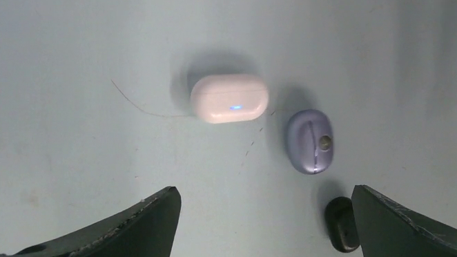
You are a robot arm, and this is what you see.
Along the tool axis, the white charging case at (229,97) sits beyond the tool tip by 110 mm.
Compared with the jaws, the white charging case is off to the left.
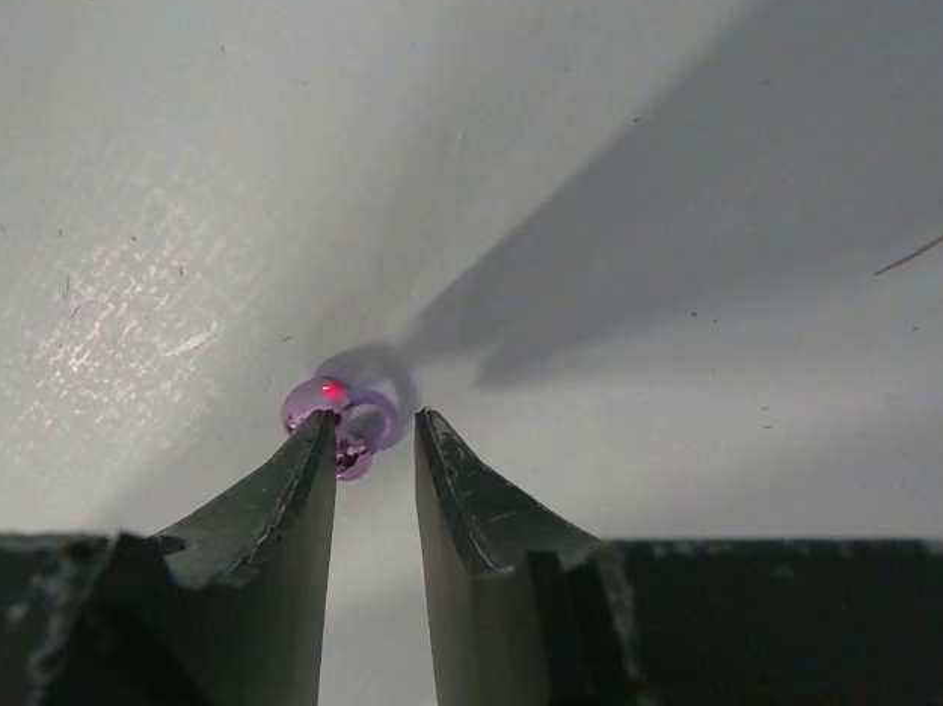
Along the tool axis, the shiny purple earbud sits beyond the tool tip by 14 mm.
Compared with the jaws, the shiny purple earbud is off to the left.
